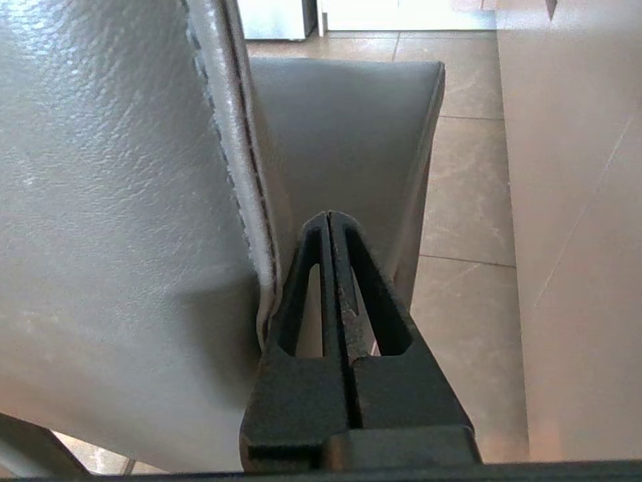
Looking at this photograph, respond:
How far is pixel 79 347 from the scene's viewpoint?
135 mm

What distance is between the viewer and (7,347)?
15.5 centimetres

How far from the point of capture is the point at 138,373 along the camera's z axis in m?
0.131

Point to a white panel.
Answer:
(615, 234)

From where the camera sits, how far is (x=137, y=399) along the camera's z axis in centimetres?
14.6

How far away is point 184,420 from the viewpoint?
0.472ft

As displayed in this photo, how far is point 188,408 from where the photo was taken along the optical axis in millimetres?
136
